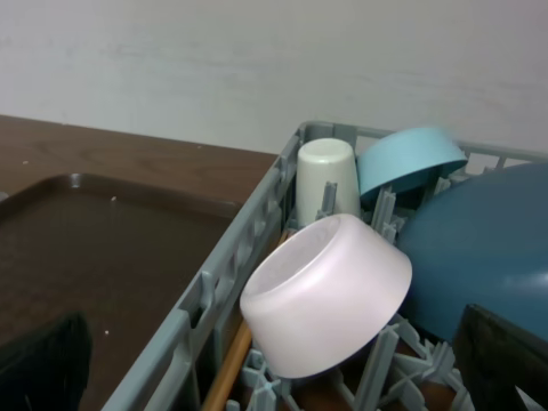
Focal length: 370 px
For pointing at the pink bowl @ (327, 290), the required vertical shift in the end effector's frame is down.
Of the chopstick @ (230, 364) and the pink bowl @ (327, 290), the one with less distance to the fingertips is the pink bowl.
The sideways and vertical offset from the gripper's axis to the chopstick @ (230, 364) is 2.4 cm left and 12.5 cm down.
